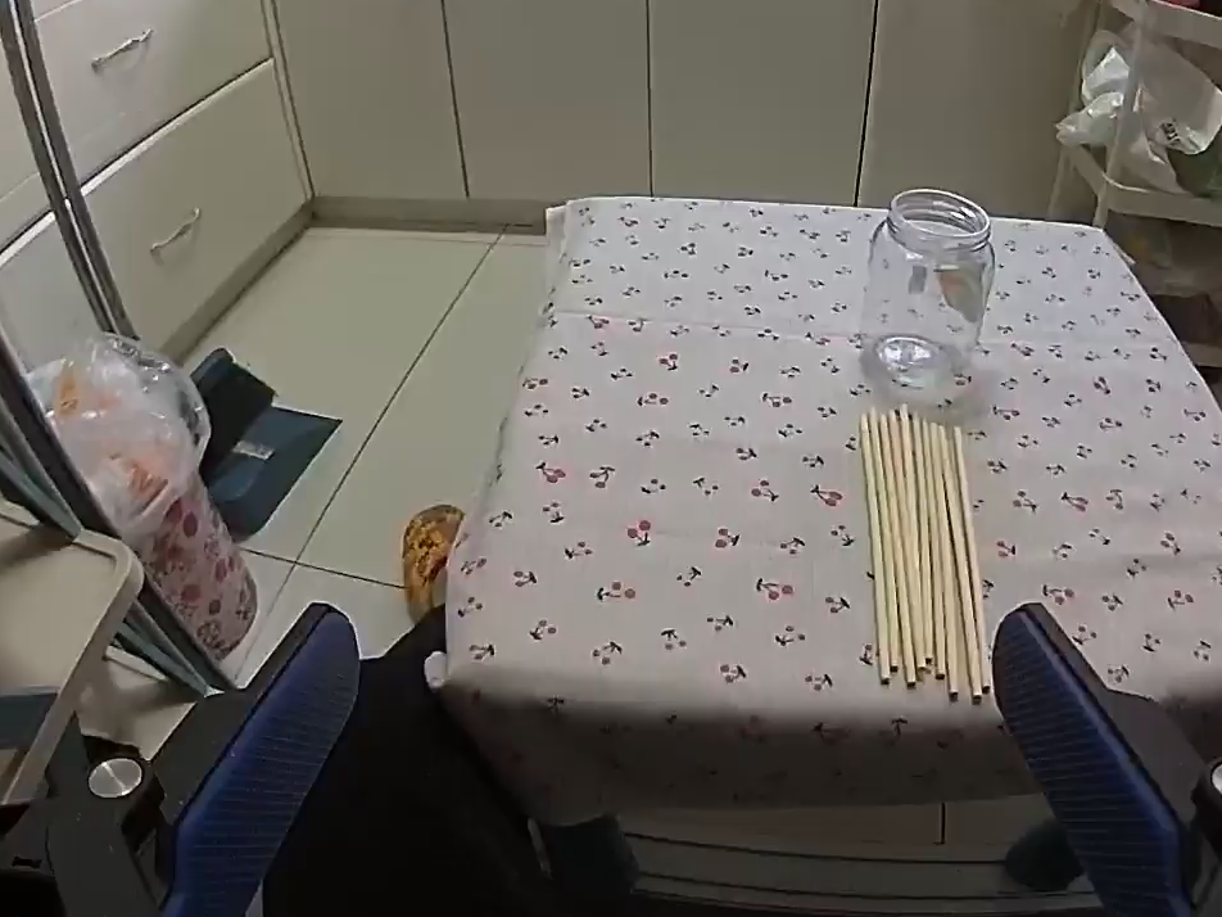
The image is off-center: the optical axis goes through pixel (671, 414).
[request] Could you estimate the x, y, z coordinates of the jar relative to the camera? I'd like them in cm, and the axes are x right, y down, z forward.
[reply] [15.8, -8.7, 46.2]
